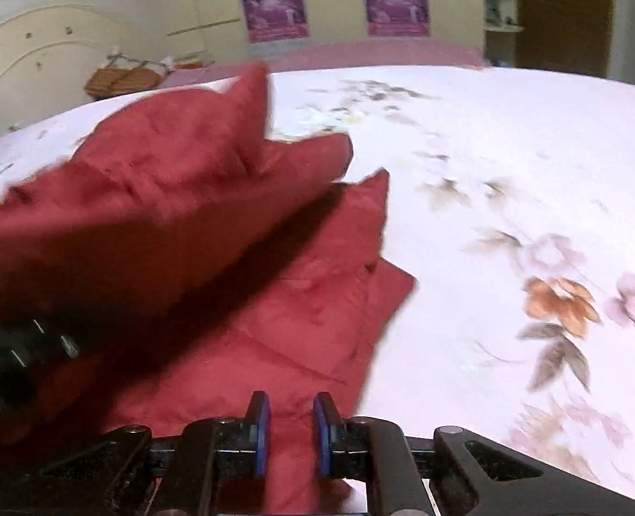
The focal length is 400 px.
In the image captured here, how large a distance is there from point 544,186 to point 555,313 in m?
0.16

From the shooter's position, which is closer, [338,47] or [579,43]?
[338,47]

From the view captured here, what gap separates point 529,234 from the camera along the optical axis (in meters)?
0.30

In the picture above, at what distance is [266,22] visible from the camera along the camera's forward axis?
2.29 metres

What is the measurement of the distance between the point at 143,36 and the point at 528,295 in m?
2.63

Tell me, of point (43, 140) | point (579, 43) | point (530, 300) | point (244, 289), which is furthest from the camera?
point (579, 43)

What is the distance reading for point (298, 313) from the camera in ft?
0.64

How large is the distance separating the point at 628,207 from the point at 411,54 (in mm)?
1666

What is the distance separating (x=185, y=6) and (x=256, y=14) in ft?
1.59

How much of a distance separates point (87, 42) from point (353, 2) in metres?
1.53

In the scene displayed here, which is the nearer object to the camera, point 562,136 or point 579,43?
point 562,136

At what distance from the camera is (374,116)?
1.596ft

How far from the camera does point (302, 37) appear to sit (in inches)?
91.78

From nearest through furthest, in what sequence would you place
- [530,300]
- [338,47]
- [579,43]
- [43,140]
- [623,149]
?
[530,300] → [623,149] → [43,140] → [338,47] → [579,43]

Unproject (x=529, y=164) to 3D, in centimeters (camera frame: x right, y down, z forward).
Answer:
(22.2, -10.3, 37.9)

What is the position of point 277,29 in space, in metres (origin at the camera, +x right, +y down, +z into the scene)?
(-0.225, -1.470, 2.310)

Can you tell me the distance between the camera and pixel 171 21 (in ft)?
7.53

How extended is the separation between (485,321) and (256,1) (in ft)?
8.58

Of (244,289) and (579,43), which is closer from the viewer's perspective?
(244,289)

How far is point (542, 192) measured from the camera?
33.9cm

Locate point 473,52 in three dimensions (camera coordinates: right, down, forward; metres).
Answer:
(0.770, -1.021, 1.716)

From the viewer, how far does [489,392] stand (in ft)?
0.68

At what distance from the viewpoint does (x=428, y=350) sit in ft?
0.76
